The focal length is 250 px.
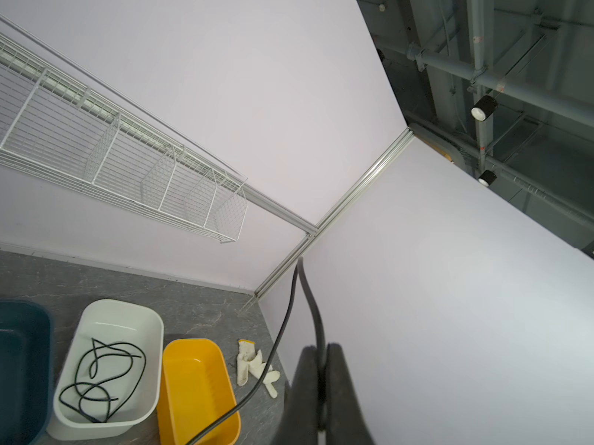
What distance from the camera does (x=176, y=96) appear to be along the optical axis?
584 millimetres

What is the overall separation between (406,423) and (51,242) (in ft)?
3.465

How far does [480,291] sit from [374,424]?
500mm

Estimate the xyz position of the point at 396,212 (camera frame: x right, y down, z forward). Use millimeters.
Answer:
(386, -36, 933)

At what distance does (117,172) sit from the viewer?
2.075ft

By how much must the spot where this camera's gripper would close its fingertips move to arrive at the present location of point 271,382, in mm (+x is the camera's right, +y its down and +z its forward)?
(-87, 441, 746)

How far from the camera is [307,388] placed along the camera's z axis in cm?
7.2

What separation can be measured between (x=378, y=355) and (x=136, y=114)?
3.017ft

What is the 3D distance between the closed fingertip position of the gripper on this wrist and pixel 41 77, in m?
0.588

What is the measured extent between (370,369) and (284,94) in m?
0.842

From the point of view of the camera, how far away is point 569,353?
0.561 metres

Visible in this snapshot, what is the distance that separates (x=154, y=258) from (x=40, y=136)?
0.403 meters

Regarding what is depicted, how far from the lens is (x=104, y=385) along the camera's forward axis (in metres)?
0.547

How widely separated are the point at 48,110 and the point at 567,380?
1245 mm

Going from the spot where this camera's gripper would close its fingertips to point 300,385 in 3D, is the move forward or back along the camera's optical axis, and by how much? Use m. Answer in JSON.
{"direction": "back", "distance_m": 0.022}

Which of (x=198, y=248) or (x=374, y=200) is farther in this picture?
(x=374, y=200)

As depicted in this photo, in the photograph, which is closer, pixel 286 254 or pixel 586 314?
pixel 586 314

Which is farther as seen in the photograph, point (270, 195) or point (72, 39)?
point (270, 195)

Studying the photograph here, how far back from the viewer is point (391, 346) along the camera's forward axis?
2.628 feet

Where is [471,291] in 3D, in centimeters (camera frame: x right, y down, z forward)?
(52.8, 19.4, 71.7)

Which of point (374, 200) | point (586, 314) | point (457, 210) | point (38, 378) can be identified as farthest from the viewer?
point (374, 200)

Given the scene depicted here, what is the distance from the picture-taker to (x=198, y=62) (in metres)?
0.563

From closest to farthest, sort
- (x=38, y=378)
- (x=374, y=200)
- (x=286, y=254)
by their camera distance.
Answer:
(x=38, y=378), (x=374, y=200), (x=286, y=254)

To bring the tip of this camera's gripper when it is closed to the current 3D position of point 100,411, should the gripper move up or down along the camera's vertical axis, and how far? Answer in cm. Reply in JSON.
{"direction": "down", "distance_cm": 28.6}

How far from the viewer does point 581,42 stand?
189.8 cm

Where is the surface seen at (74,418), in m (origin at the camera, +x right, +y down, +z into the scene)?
(-0.391, 0.323, 0.480)

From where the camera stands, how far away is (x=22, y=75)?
0.463 m
